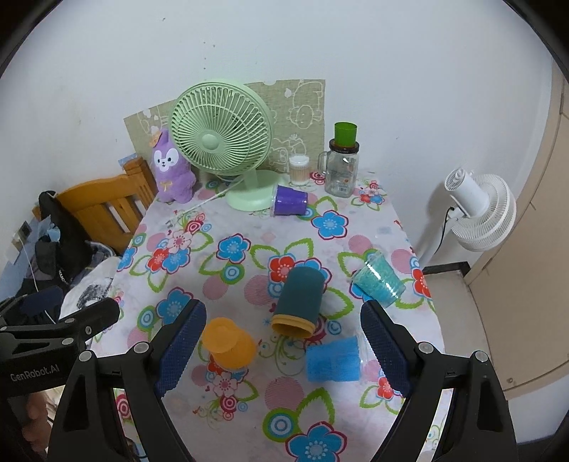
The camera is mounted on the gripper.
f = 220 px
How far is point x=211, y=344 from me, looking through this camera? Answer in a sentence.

The distance between the lens and point x=211, y=344 is 25.2 cm.

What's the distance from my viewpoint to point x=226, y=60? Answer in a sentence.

The z-distance from the camera to point x=226, y=60 is 39.1 cm.

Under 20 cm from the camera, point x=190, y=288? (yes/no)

no

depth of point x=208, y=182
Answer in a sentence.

The camera sees point x=208, y=182 at a depth of 65.4 cm.

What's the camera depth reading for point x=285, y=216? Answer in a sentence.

The depth of point x=285, y=216 is 51.9 cm.

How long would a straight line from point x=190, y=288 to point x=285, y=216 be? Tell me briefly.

Straight-line distance, point x=190, y=288 to point x=285, y=216: 27.2 cm.

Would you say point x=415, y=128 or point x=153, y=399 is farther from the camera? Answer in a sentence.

For point x=415, y=128 versus point x=153, y=399, the deeper object is point x=415, y=128.

